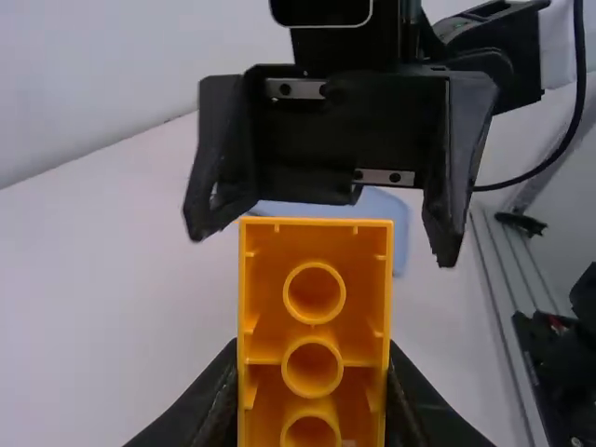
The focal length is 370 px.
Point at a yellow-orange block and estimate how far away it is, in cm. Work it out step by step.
Location: (315, 309)
Endpoints: (239, 331), (389, 334)
Apparent span = sqrt((389 - 239)**2 + (334 - 331)**2) = 150 px
Actual span ~ 3.1 cm
Depth = focal length * actual span / apparent span = 370 * 3.1 / 150 = 7.6 cm
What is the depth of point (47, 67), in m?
0.457
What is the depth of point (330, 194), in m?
0.189
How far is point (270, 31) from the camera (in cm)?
86.0
